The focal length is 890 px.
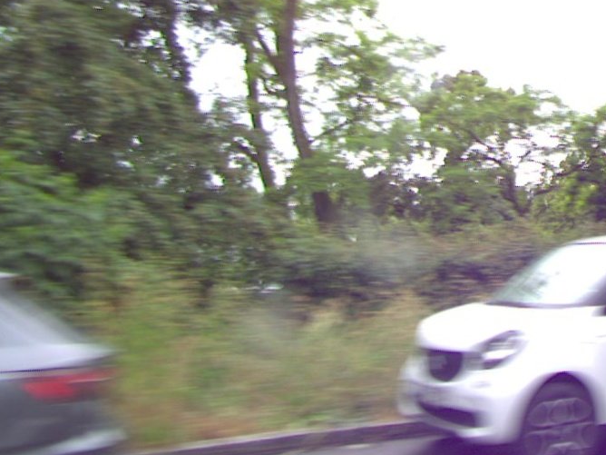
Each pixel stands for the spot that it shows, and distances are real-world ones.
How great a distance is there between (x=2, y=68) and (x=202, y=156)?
2819mm

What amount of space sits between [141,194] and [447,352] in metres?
7.88

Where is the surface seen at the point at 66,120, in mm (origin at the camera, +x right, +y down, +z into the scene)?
(-2929, -1348, 12689)

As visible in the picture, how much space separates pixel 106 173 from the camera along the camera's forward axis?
15.0 m

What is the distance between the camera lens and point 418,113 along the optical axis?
671 inches

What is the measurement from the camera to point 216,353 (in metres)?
7.62

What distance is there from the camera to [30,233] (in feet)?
36.8

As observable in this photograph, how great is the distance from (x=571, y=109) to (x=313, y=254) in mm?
7737

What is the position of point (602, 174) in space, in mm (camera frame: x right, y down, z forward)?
(6185, -1054, 17818)

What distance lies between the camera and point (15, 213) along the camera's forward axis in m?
11.0

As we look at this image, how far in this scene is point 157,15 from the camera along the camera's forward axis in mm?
15614

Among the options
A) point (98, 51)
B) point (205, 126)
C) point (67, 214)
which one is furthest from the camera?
point (205, 126)

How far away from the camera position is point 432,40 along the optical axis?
18599 millimetres

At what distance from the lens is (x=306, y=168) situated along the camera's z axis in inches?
668

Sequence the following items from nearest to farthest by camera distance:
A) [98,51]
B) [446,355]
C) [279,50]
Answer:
[446,355] < [98,51] < [279,50]

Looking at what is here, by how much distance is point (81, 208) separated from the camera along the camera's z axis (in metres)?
11.2

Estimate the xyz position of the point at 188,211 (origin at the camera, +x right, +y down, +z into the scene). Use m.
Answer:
(-1.51, -0.22, 13.25)

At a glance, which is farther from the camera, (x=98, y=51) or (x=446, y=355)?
(x=98, y=51)

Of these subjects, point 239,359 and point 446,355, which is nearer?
point 446,355

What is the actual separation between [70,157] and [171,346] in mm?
6811

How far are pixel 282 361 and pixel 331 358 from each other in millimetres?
473

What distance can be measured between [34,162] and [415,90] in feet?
34.8

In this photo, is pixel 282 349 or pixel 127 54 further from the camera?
pixel 127 54
